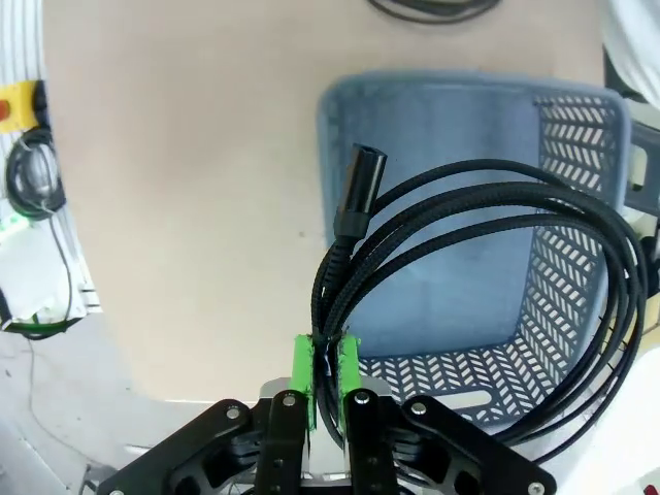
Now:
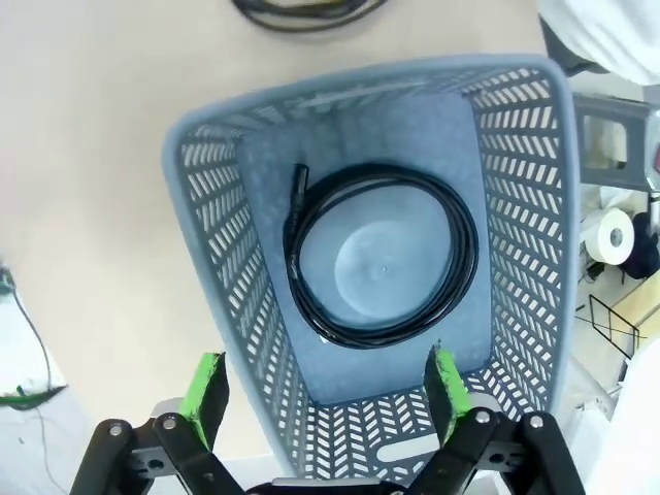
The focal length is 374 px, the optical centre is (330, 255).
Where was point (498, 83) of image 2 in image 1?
[571, 102]
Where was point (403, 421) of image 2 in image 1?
[436, 379]
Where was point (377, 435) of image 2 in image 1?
[412, 389]
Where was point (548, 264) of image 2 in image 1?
[586, 256]
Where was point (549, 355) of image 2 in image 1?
[573, 333]
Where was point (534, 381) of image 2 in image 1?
[555, 356]
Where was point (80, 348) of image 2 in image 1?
[131, 278]
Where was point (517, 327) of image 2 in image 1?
[546, 308]
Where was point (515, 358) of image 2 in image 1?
[540, 335]
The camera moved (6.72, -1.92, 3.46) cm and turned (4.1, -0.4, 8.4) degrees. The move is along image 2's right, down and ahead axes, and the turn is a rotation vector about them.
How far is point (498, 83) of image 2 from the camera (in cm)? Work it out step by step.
Same point in image 1: (571, 102)
Lens distortion: too large to triangulate
Depth ≈ 21.9 cm
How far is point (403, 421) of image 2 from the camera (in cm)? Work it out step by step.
Same point in image 1: (436, 379)
Lens distortion: too large to triangulate
Depth ≈ 33.4 cm
